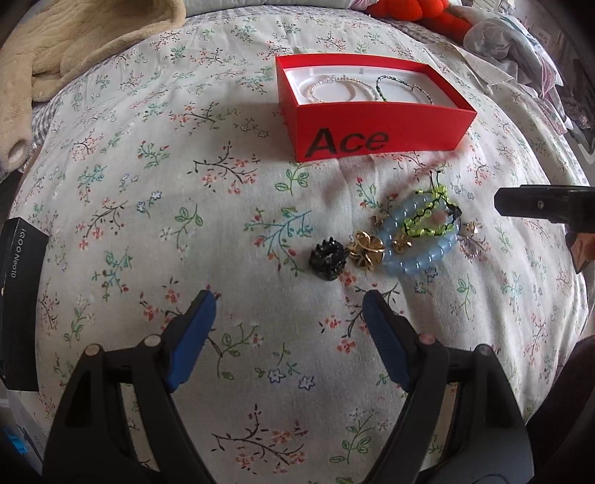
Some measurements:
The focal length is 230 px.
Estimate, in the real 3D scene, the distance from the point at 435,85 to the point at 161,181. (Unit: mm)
290 millimetres
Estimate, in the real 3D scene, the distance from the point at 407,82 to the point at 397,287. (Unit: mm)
203 millimetres
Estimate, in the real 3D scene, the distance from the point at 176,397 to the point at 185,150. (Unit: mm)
191 millimetres
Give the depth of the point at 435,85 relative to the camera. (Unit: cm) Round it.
17 centimetres
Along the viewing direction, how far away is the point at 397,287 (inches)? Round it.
5 inches
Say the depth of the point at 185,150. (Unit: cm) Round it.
18 centimetres
